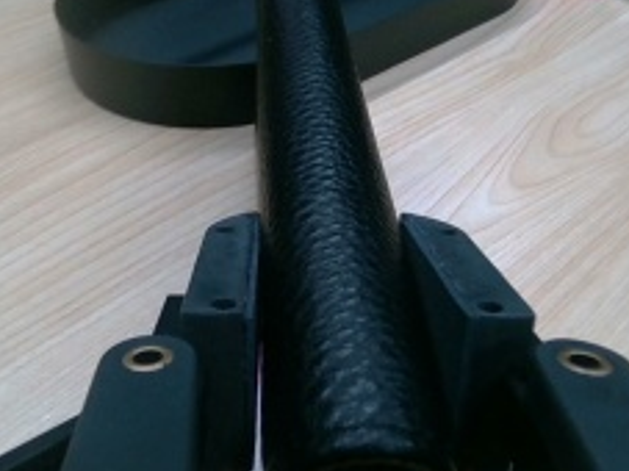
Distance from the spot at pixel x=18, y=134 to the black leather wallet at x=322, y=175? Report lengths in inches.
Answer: Best guess: 7.8 inches.
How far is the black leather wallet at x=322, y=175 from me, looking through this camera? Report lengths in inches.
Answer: It's roughly 4.3 inches from the lens.
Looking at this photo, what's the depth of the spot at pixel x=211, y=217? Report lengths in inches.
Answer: The depth is 8.7 inches.
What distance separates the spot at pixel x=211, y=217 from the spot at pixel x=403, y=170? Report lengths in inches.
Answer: 3.2 inches or so.
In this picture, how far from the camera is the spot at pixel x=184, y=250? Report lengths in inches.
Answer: Depth: 8.2 inches.
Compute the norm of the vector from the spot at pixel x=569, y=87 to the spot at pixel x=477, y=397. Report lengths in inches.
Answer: roughly 10.2 inches
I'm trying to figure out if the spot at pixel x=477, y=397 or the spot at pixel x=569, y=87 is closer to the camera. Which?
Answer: The spot at pixel x=477, y=397 is closest.
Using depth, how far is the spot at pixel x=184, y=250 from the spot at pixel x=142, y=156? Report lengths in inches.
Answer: It's about 2.4 inches.
